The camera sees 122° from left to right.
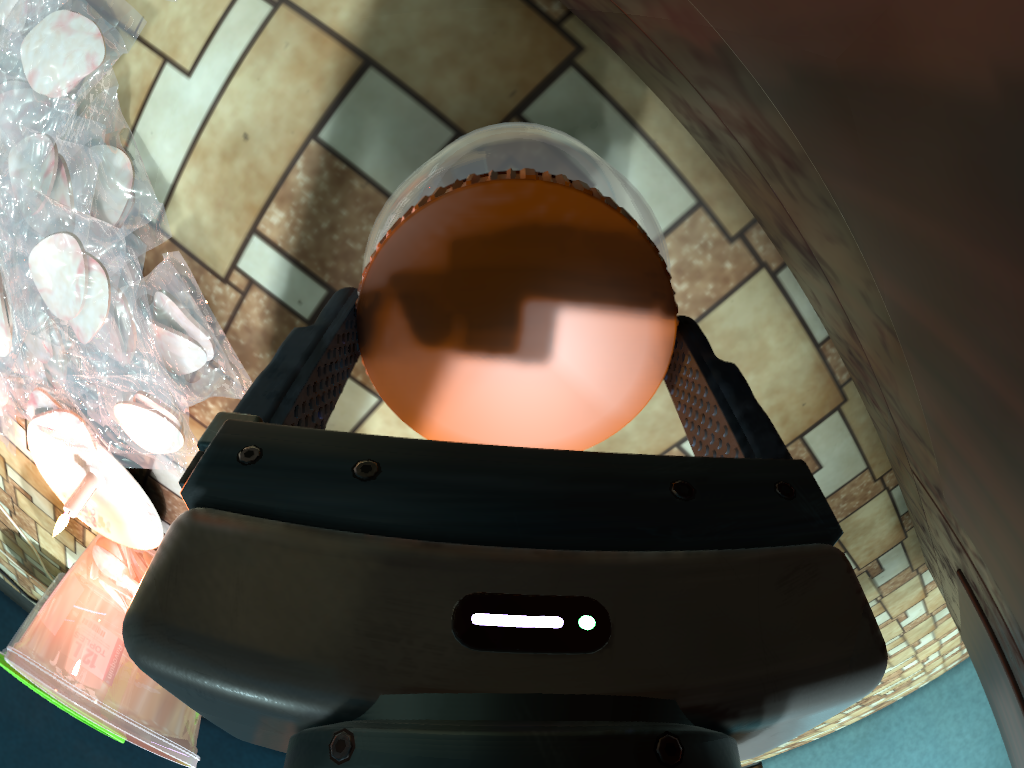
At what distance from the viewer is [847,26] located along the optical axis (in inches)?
1.75

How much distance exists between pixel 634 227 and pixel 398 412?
10.0 centimetres

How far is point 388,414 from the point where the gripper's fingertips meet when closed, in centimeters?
20.7

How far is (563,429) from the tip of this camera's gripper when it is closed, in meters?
0.041

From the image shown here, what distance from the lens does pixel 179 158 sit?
23.1 centimetres

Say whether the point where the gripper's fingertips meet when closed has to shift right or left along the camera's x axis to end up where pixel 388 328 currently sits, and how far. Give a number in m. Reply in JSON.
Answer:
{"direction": "left", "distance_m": 0.041}

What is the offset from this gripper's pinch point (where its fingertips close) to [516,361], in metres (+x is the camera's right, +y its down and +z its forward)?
(0.000, 0.013, -0.008)

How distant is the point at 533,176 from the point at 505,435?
90 millimetres

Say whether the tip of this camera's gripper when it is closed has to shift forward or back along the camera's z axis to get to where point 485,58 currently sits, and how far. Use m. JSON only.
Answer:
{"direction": "forward", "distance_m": 0.048}

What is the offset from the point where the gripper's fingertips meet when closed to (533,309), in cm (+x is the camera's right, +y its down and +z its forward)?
(0.5, -0.2, -1.9)

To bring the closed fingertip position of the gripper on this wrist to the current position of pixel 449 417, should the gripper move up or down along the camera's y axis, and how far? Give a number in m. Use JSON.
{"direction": "down", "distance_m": 0.032}

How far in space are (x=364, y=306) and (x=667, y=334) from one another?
9.6cm

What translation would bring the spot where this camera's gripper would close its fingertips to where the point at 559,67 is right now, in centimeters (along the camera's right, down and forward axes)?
(2.3, -14.5, 5.0)

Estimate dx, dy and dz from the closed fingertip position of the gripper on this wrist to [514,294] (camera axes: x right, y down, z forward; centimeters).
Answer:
(-0.1, -0.6, -2.2)

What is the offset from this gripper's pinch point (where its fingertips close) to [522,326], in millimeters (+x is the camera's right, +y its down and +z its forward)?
(2, 3, -16)

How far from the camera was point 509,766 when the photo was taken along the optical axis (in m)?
0.032

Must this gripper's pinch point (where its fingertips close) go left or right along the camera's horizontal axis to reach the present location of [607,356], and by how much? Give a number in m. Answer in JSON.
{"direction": "right", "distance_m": 0.029}

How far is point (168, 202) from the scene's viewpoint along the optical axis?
24.7 cm

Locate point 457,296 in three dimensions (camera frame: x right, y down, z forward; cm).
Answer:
(-1.6, -2.6, 14.1)

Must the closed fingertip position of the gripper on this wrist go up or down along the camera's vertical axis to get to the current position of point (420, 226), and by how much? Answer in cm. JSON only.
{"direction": "up", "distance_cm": 2.4}
